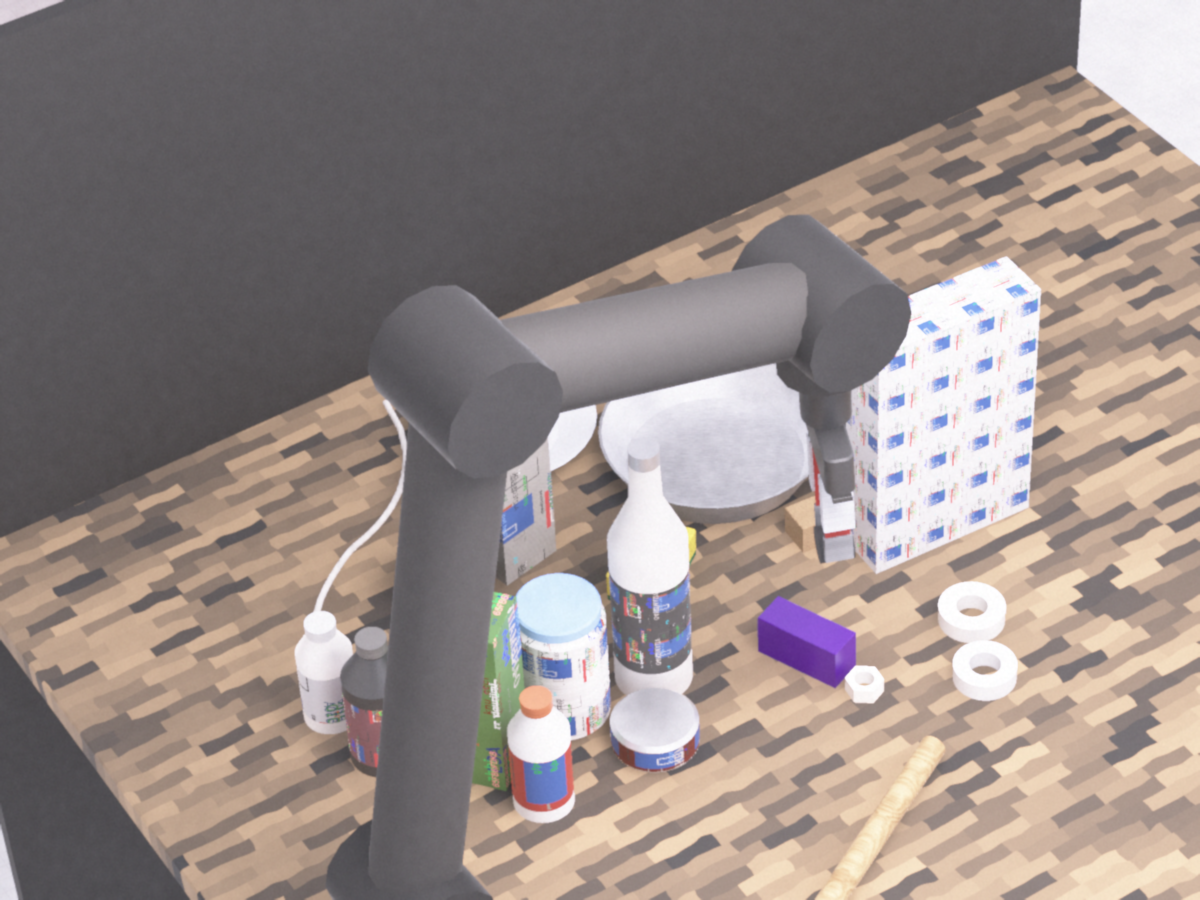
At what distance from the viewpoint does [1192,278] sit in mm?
3814

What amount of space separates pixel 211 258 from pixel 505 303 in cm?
40.2

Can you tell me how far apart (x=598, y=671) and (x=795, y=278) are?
0.57 metres

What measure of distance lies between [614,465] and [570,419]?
0.394 feet

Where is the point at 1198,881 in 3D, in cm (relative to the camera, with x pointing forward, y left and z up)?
(318.8, -54.7, -39.5)

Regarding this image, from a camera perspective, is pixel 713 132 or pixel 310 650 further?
pixel 713 132

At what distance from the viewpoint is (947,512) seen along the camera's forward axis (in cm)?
349.6

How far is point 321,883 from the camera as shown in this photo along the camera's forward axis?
3.23m

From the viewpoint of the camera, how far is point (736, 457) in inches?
142.82

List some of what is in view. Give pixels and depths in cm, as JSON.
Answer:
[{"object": "bottle", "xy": [649, 582], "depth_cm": 326.9}]

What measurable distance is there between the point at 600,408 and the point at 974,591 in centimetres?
48.3

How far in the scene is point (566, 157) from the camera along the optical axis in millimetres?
3731

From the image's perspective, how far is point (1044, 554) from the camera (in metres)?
3.51

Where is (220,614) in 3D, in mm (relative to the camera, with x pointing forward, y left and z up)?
(3495, 380, -165)

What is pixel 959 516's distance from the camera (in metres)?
3.51

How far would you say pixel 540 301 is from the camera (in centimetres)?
383.2

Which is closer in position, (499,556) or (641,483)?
(641,483)

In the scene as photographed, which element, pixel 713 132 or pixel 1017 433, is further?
pixel 713 132
